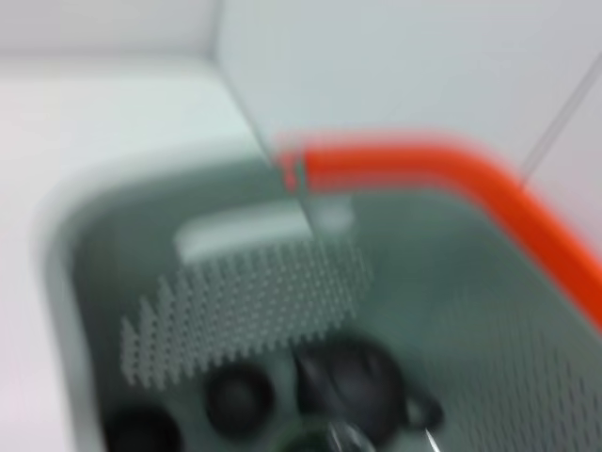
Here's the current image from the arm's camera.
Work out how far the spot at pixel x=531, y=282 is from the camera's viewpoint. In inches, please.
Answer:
12.7 in
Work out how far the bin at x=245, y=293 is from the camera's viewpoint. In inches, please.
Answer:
13.8 in
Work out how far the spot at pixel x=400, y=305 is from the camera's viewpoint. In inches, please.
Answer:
16.3 in
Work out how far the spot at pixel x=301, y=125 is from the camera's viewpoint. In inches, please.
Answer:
21.1 in
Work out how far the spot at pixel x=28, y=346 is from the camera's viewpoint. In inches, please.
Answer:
15.2 in
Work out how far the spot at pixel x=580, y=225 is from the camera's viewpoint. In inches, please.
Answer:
12.4 in
